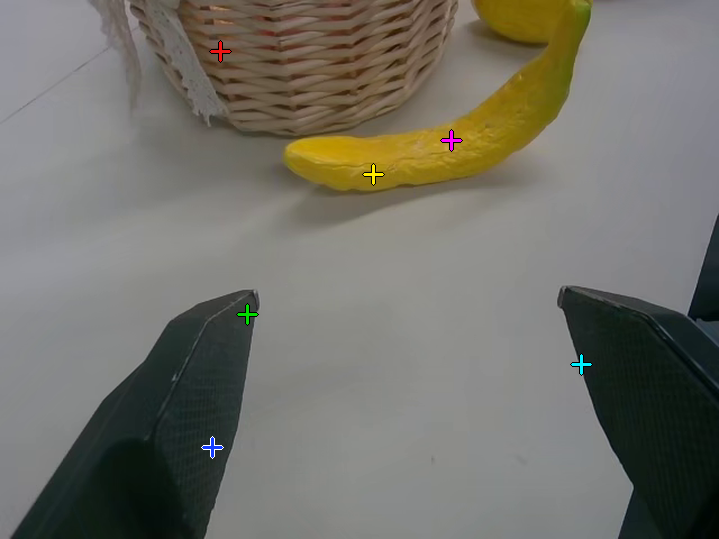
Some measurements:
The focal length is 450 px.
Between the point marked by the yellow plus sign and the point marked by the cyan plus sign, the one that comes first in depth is the point marked by the cyan plus sign.
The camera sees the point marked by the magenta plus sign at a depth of 22.9 centimetres.
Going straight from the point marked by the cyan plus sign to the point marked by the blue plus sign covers 7.5 centimetres.
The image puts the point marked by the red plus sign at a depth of 22.5 centimetres.
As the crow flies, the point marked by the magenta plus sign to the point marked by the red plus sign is 12.7 centimetres.
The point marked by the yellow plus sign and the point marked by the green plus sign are 14.2 centimetres apart.
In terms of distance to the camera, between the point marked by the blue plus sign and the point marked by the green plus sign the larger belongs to the point marked by the green plus sign.
